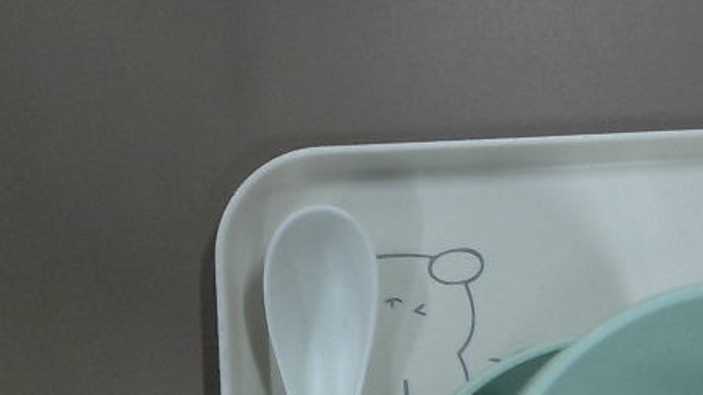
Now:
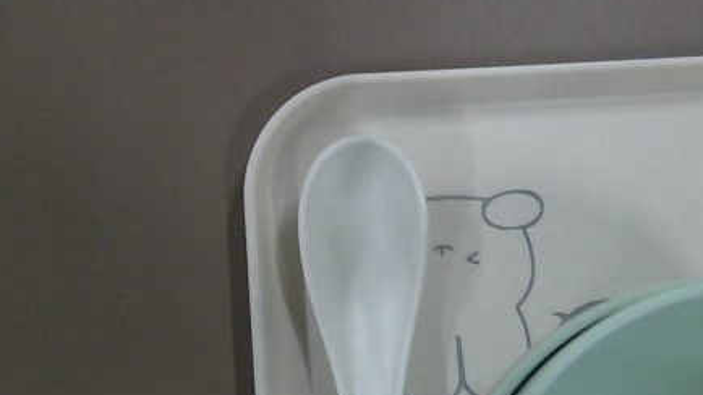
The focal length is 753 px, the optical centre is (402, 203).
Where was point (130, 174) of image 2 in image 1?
[112, 233]
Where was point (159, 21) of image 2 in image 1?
[141, 95]
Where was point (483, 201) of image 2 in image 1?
[430, 258]
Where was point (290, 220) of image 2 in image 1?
[255, 281]
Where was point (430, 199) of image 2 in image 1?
[380, 257]
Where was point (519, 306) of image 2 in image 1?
[460, 353]
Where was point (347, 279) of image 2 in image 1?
[306, 331]
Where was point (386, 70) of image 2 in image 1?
[345, 140]
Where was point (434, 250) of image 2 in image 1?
[385, 302]
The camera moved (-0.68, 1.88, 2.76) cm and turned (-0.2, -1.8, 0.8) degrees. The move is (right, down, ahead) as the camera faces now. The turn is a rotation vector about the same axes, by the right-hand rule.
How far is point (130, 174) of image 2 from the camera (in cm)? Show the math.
In image 1: (112, 233)
Lens distortion: small
With the camera's turn undone = (112, 233) rotated by (0.2, 1.8, -0.8) degrees = (139, 234)
Disparity in y = 234 - 174 = 60 px
Pixels from centre = 234 - 203 = 31 px
Depth = (focal length * move down - pixels from centre * move ahead) / disparity = (753 * 1.88 - 31 * 2.76) / 60 = (1415.64 - 85.56) / 60 = 1330.08 / 60 = 22.2 cm
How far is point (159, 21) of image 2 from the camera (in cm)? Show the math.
In image 1: (141, 95)
Lens distortion: small
With the camera's turn undone = (141, 95) rotated by (0.2, 1.8, -0.8) degrees = (166, 97)
Disparity in y = 97 - 21 = 76 px
Pixels from centre = 97 - 203 = -106 px
Depth = (focal length * move down - pixels from centre * move ahead) / disparity = (753 * 1.88 - (-106) * 2.76) / 76 = (1415.64 - (-292.56)) / 76 = 1708.2 / 76 = 22.5 cm
